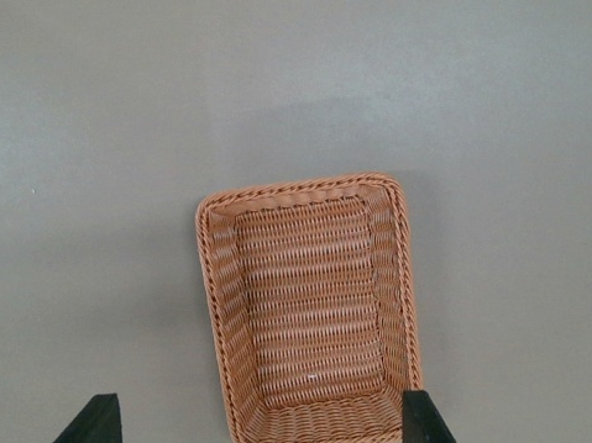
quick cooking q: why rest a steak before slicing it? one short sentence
Resting helps the meat keep more of its juices when it's cut.
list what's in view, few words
woven basket, grey surface, two dark gripper fingertips
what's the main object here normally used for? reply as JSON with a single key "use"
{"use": "holding or storing small items"}
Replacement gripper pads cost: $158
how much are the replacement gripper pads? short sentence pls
The replacement gripper pads cost $158.
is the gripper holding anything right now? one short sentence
No, the gripper is open and isn't holding anything.
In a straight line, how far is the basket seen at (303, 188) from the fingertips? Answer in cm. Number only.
42
